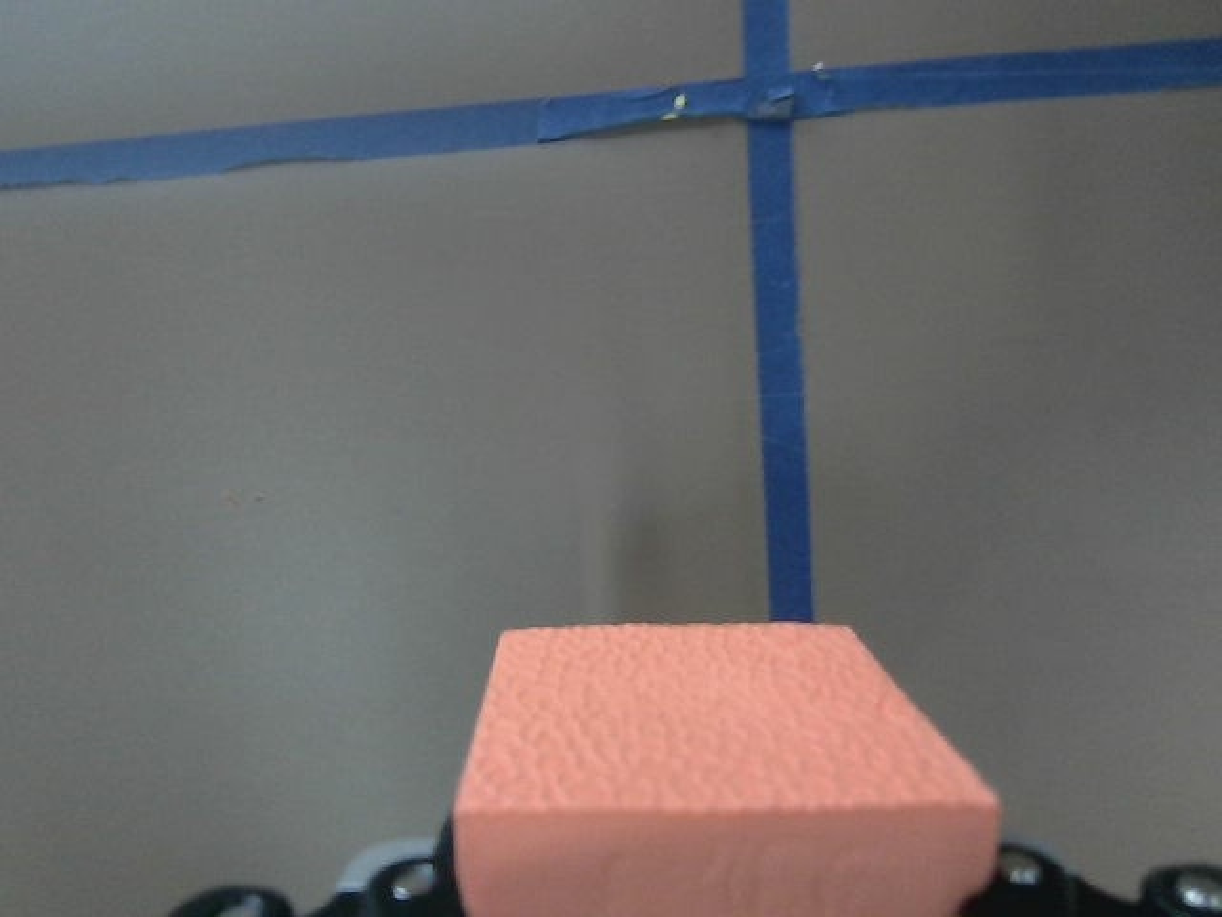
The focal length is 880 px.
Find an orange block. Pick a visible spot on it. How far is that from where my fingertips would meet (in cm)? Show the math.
Where the fingertips would meet: pixel (682, 784), depth ≈ 16.0 cm
Orange block: pixel (663, 768), depth ≈ 10.3 cm
Forward = object depth − fingertip depth = 10.3 − 16.0 = -5.7 cm
Right of the fingertips ≈ -0.6 cm
Down from the fingertips ≈ -2.3 cm
Straight-line distance = √(forward² + right² + down²) = √((-5.7)² + (-0.6)² + (-2.3)²) = 6.2 cm
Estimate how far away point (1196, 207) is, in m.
0.186
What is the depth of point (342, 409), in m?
0.199
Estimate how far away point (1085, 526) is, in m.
0.194
